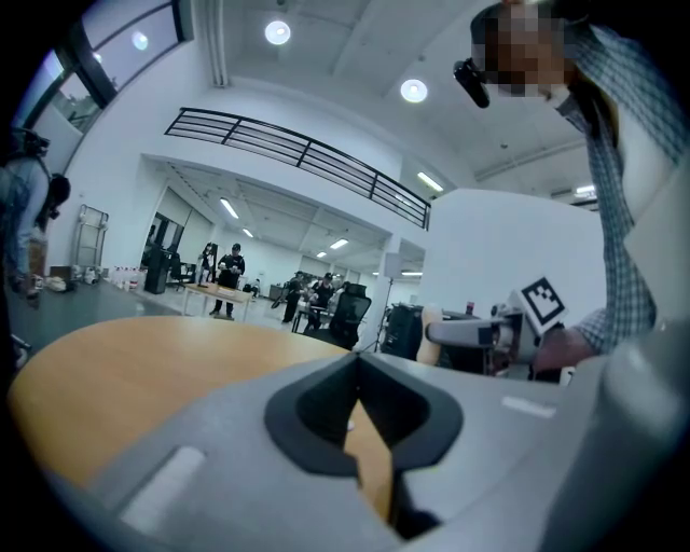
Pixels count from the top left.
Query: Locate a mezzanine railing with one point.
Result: (302, 156)
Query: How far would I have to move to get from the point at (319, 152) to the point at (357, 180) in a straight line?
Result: 2.8 feet
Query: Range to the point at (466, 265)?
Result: 7.6 feet
